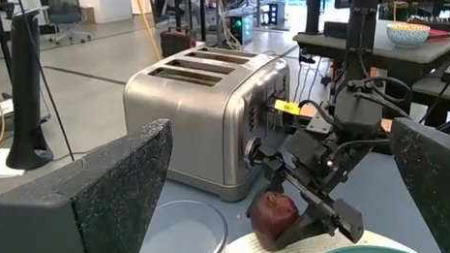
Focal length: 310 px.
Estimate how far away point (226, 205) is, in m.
0.544
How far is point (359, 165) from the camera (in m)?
0.679
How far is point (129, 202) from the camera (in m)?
0.080
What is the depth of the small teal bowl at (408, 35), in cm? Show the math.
Physical size: about 12.7 cm
Opposite edges: (387, 35), (428, 35)
Apparent size = 428 - 387 = 41 px
Depth = focal length * physical size / apparent size = 310 * 12.7 / 41 = 96.0 cm
